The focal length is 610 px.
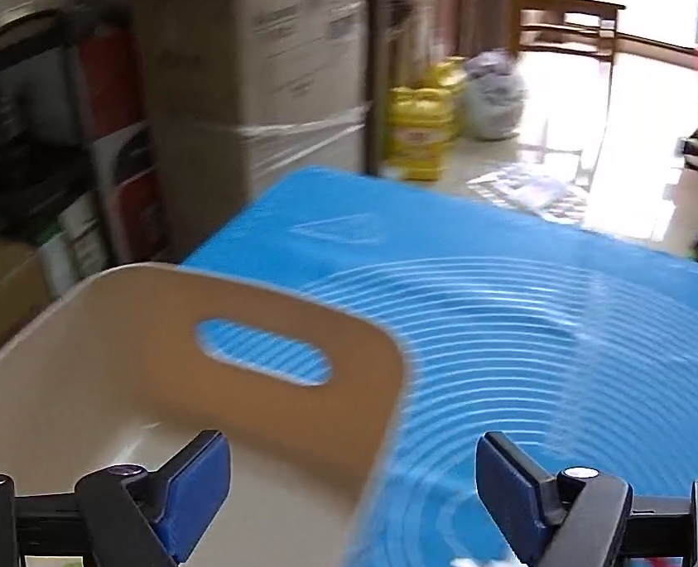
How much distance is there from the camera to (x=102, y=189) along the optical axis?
1.139 metres

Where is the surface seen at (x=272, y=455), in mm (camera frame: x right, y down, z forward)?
(-47, 106, 373)

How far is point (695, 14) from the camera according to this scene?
2.505 m

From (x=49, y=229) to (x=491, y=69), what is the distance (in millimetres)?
1323

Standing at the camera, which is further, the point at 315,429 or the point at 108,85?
the point at 108,85

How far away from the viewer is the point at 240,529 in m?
0.334

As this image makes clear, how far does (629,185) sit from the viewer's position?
1641 mm

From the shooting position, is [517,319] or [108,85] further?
[108,85]

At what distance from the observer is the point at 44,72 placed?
101.6 cm

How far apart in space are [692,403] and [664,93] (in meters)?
2.340

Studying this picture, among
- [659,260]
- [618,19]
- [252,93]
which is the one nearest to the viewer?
[659,260]

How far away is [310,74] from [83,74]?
41.7 centimetres

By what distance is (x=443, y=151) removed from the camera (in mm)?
1570

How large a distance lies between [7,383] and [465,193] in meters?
1.343

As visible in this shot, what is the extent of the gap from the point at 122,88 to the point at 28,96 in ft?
0.707

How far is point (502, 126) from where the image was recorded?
1765mm

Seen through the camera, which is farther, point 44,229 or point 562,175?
point 562,175

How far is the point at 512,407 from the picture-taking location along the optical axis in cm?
40.8

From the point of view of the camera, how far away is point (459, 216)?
602mm

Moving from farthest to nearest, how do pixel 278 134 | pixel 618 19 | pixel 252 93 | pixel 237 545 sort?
pixel 618 19 → pixel 278 134 → pixel 252 93 → pixel 237 545

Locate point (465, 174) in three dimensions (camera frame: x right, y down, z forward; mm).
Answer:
(308, -290, 1611)

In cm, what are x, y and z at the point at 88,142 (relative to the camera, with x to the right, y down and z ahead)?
(-48.6, -26.5, 106.8)

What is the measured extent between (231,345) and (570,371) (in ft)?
0.838
